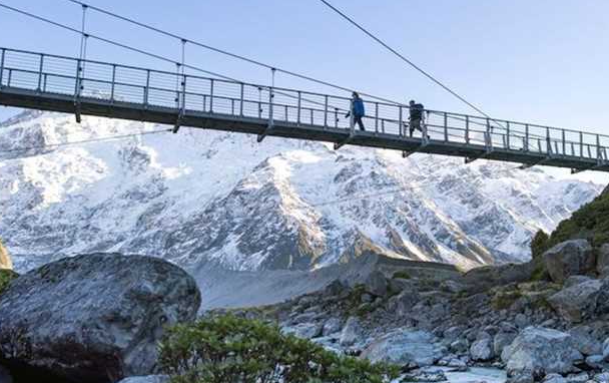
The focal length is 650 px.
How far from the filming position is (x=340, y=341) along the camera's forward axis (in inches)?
1228

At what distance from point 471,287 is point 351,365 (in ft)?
110

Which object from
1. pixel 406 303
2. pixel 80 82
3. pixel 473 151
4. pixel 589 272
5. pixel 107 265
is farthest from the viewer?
pixel 406 303

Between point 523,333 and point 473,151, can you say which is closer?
point 523,333

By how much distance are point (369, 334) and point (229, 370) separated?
27.7 metres

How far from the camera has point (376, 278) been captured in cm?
4010

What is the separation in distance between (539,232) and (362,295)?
13.4 metres

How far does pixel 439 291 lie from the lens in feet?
121

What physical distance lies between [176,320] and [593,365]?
13737mm

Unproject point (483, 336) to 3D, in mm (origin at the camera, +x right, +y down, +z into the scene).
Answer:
(6276, 5081, 22288)

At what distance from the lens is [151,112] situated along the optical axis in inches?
739

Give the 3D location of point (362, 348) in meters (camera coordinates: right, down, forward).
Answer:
(2.41, 6.55, 26.76)

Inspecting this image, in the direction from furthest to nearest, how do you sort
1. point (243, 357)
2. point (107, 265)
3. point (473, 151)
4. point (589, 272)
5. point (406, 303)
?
point (406, 303) → point (589, 272) → point (473, 151) → point (107, 265) → point (243, 357)

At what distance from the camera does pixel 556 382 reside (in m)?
15.0

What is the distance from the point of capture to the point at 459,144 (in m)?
21.6

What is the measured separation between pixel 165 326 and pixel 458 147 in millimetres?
17824

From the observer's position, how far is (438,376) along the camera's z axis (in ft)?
56.5

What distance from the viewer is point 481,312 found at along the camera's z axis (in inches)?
1112

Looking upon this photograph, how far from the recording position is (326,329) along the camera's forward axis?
35.9 metres

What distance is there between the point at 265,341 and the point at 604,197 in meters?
43.1

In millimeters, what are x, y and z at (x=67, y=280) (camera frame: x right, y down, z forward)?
(-2259, 851, 6294)

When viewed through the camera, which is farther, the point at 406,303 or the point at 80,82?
the point at 406,303

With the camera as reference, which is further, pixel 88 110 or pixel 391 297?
pixel 391 297
